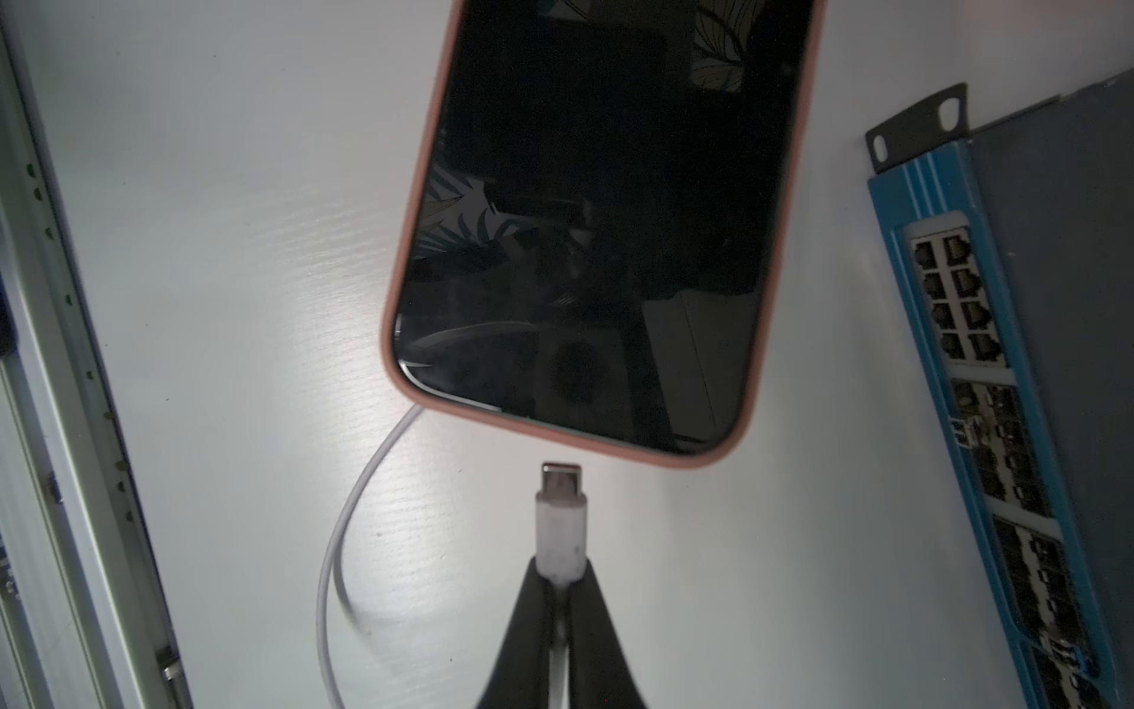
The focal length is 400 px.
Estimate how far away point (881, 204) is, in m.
0.193
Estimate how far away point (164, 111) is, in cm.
18.1
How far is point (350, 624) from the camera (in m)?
0.194
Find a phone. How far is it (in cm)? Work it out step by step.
Location: (588, 264)
Endpoints: (417, 172), (781, 240)
Span in pixels = √((781 - 417)² + (240 - 172)²) = 370 px
True span ≈ 7.3 cm
Depth = focal length × true span / span in pixels = 400 × 7.3 / 370 = 7.9 cm
